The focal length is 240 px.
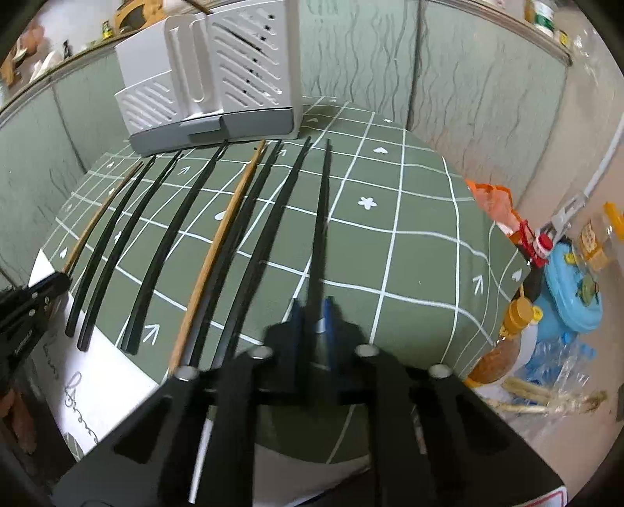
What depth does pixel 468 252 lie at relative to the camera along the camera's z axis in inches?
5.68

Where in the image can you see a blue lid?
(573, 289)

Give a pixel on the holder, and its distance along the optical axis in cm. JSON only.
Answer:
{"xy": [218, 78], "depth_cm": 19.2}

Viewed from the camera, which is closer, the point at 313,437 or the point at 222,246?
the point at 313,437

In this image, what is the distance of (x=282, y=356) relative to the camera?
0.266 ft

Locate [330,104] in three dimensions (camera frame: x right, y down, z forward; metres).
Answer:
(0.033, -0.234, 0.338)

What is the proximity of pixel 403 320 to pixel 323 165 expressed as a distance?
6.15 inches

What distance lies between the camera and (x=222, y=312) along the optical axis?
0.127 m

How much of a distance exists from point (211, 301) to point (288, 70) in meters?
0.218

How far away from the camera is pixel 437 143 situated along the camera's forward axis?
21.63 inches

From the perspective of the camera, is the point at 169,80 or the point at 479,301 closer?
the point at 479,301

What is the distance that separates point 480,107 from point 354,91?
0.348 m

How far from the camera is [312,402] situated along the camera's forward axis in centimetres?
9.6

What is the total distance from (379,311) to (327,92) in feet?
2.127

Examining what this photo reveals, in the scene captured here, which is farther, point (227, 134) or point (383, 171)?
point (227, 134)

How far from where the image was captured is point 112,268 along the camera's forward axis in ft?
0.477

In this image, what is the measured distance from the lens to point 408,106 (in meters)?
0.511

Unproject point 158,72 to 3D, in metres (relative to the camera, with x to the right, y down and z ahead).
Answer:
(-0.181, -0.210, 0.182)

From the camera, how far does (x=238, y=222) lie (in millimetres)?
169
